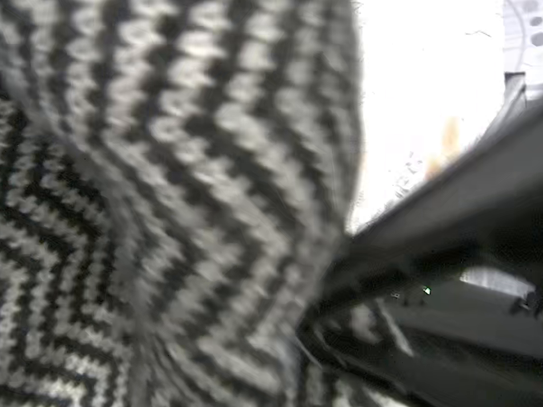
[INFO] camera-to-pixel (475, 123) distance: 40.6 cm.
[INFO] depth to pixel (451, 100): 35.3 cm.
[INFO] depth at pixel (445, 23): 32.4 cm.
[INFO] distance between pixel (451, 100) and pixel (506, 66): 22.9 cm.
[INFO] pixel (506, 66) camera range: 52.8 cm.
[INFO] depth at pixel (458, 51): 35.1 cm.
